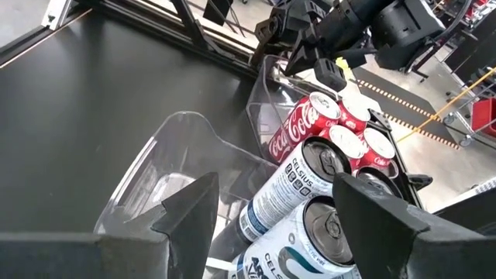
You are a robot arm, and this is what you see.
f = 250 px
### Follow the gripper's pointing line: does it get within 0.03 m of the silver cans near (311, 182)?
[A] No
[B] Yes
[A]

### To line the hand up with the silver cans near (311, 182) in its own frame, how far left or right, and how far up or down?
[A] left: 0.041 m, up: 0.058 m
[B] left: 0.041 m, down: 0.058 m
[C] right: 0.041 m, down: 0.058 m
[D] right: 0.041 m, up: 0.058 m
[C]

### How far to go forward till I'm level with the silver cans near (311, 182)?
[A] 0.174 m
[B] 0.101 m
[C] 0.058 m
[B]

